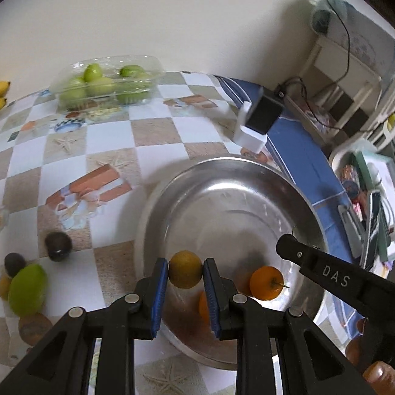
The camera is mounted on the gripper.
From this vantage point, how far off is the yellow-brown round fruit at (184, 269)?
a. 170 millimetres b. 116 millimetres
b. 116 millimetres
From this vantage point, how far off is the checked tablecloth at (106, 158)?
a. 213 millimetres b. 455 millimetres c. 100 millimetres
a. 213 millimetres
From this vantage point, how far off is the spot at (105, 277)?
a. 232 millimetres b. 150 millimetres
b. 150 millimetres
